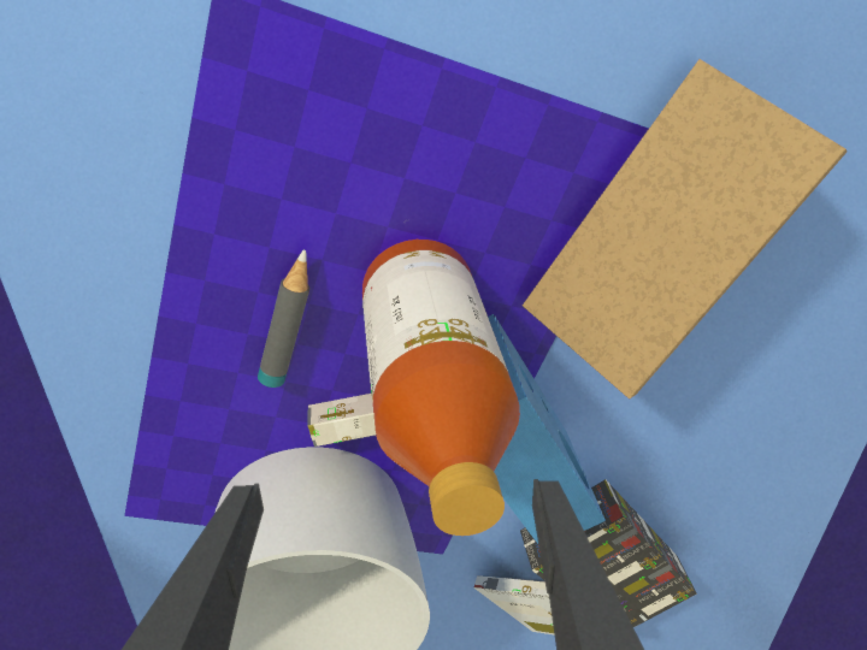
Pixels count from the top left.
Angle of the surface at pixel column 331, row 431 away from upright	90°
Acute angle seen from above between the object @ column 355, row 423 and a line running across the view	8°
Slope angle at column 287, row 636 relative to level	84°
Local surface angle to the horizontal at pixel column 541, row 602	33°
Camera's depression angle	56°
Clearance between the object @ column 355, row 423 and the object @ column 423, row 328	0.05 m
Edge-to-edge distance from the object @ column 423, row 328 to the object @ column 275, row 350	0.03 m
